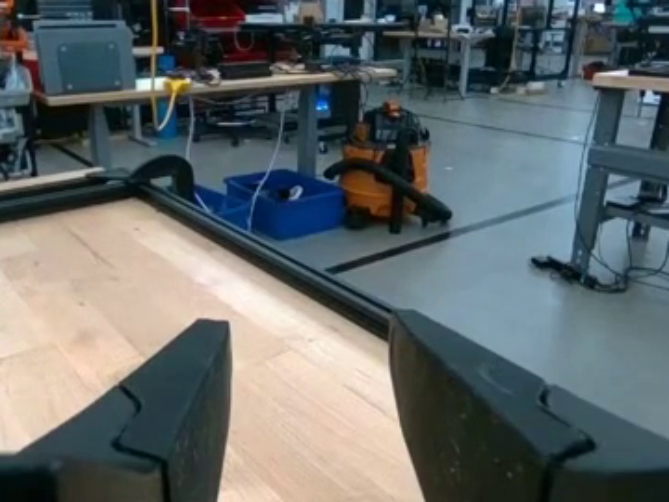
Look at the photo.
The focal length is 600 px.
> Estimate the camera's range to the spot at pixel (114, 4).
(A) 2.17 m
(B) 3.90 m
(B) 3.90 m
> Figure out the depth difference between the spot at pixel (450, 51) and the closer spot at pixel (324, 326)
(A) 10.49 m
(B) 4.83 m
(B) 4.83 m
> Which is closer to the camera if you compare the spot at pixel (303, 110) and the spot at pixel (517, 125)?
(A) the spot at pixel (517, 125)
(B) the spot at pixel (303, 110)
(B) the spot at pixel (303, 110)
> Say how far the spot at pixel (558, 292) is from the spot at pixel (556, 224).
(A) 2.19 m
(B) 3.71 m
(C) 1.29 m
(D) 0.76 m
(D) 0.76 m
